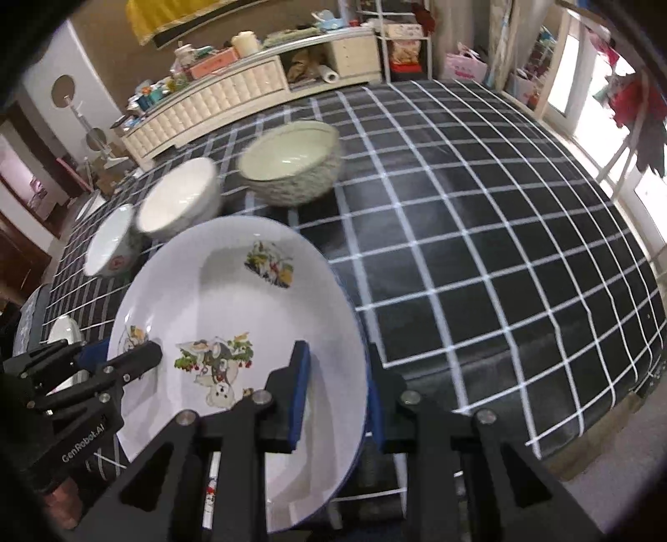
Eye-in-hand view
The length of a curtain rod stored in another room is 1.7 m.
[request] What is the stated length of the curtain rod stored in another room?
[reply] 1.7 m
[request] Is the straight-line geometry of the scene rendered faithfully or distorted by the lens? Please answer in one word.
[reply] Distorted
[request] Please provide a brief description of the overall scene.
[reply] A black gripper holds a large white dish decorated with colourful printed pictures above a dark table covered in a white grid pattern. Several bowls stand in a row on the table. A cream cabinet with assorted items on top is visible in the background, and bright light enters from the right.
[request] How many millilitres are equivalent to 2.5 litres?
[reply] 2,500 millilitres
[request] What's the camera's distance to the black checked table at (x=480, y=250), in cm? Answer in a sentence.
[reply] It's about 19.4 centimeters away.
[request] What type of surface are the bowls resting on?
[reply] A black table surface with white grid lines
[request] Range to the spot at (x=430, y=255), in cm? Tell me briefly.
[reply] Around 20.1 centimeters.
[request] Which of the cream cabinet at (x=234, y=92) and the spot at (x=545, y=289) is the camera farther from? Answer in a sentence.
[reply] The farther one is the cream cabinet at (x=234, y=92).
